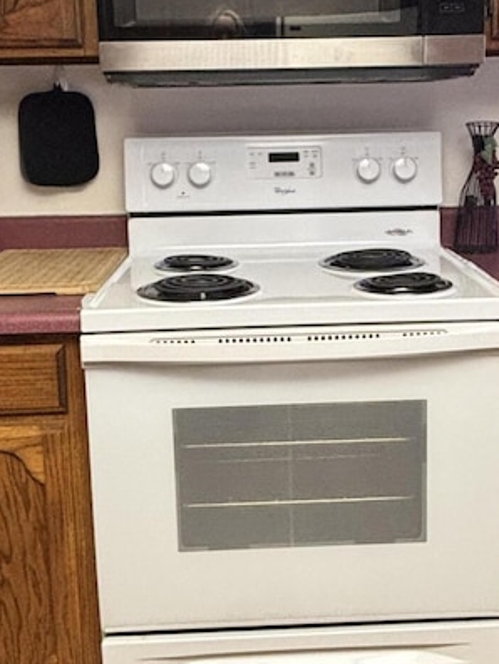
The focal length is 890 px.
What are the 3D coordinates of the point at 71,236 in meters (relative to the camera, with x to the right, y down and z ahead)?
(-0.42, -0.23, 2.10)

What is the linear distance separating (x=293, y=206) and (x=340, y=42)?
0.42 m

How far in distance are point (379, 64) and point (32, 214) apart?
90cm

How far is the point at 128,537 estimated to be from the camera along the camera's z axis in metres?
1.65

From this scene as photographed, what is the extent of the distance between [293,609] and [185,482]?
316mm

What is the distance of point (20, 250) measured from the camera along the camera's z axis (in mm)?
2079

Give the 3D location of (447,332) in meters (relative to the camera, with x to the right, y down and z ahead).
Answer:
(0.35, 0.00, 1.54)

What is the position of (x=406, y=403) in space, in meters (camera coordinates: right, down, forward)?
(0.28, 0.13, 1.61)

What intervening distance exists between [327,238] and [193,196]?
32 cm

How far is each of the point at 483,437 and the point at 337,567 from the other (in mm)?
357

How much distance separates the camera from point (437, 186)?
78.3 inches

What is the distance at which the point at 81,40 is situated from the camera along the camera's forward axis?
1.75 meters

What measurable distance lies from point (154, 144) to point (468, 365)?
0.85 metres

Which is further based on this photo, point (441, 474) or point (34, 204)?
point (34, 204)

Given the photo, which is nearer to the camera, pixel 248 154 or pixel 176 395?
pixel 176 395

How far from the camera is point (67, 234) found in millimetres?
2097

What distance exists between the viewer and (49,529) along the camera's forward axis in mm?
1706

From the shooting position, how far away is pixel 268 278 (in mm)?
1747

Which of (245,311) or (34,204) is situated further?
(34,204)

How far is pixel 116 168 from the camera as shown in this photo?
2.07 meters

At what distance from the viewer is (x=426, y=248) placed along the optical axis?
200 centimetres
